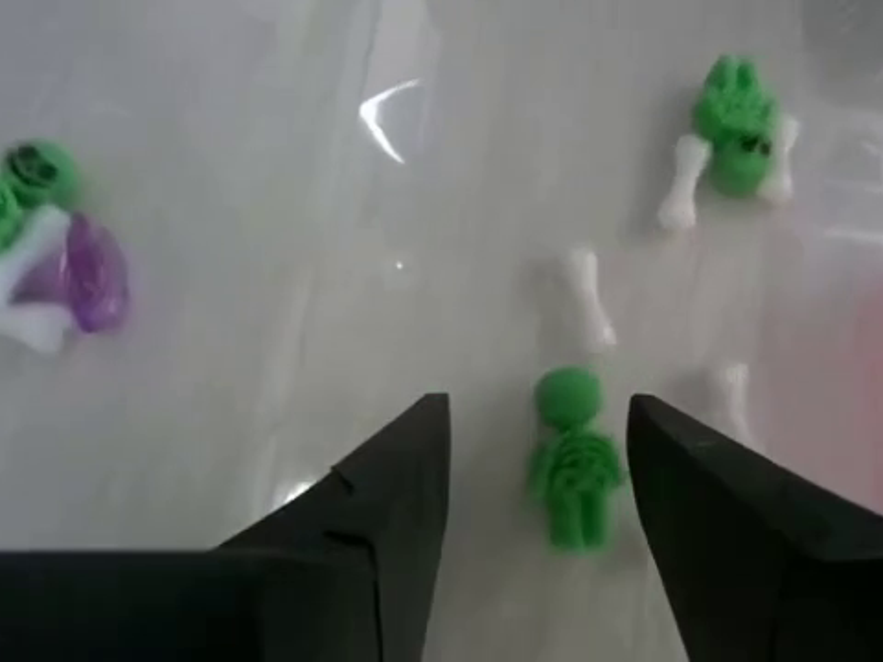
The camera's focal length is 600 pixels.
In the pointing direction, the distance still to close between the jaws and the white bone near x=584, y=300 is 3.0 cm.
